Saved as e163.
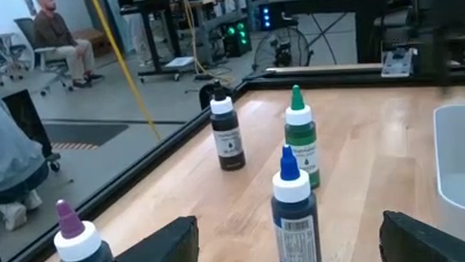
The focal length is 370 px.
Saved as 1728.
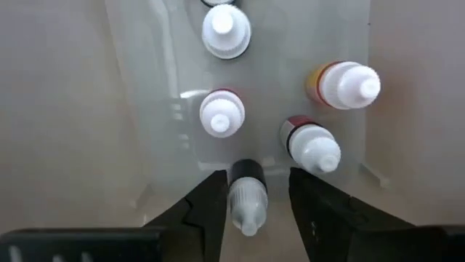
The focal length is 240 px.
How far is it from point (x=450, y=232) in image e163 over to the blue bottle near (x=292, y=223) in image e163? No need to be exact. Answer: 11cm
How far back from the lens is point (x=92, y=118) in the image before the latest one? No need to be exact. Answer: 362cm
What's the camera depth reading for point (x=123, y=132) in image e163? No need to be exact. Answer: 311cm
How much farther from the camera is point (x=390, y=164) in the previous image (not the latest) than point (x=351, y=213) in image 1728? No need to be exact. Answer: 38cm
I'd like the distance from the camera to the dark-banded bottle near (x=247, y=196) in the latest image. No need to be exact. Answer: 10cm
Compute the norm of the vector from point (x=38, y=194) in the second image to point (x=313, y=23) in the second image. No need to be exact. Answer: 19cm
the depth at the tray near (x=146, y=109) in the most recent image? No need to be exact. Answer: 13cm
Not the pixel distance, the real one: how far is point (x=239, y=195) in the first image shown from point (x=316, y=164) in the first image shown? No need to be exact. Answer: 10cm
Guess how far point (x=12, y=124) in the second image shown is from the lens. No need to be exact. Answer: 13cm
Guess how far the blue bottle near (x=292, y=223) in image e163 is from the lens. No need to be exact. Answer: 27cm
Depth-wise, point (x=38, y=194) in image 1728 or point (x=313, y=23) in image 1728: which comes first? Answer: Point (x=313, y=23) in image 1728
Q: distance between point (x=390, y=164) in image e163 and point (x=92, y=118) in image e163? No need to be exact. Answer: 353cm
